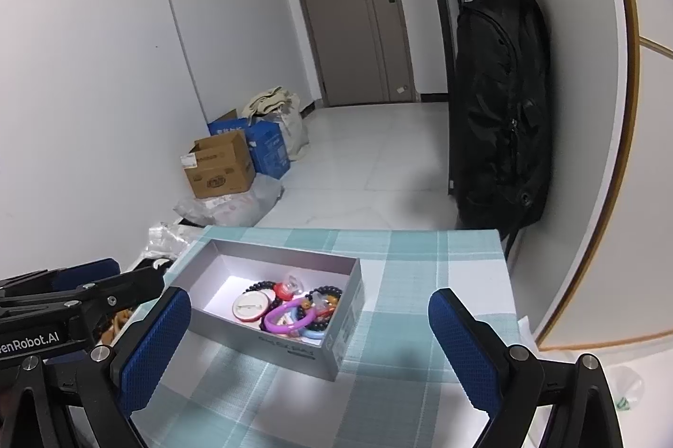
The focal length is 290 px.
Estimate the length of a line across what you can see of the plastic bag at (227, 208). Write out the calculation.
True size ≈ 42.8 cm
Edges: (191, 221), (281, 191)
Size in pixels = √((281 - 191)² + (221 - 191)²) = 95 px
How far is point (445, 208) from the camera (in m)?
1.042
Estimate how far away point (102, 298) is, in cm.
10.6
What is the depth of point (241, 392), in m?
0.219
